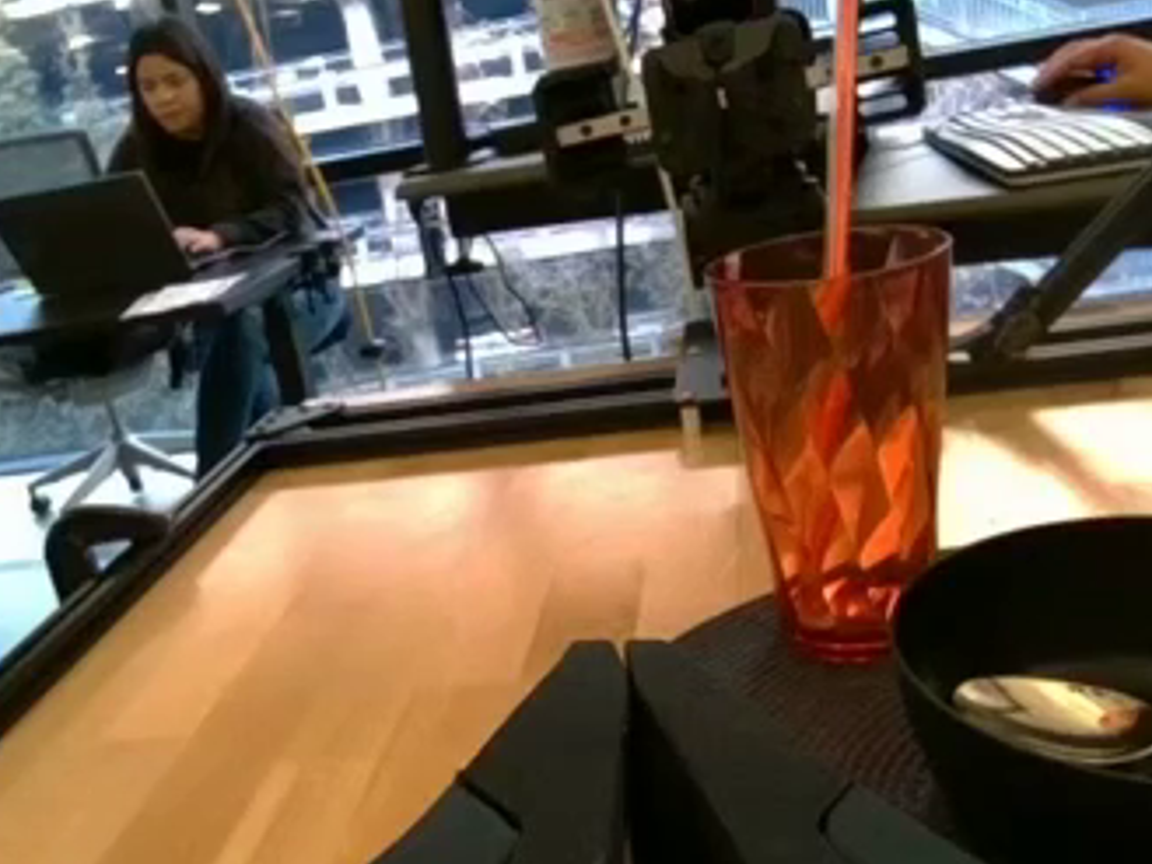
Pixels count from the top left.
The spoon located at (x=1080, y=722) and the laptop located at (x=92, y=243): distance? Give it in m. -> 2.221m or so.
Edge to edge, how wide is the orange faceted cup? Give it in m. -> About 0.071m.
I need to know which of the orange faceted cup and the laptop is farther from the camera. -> The laptop, it's more distant.
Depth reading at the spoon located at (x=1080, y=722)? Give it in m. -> 0.345m, roughly.
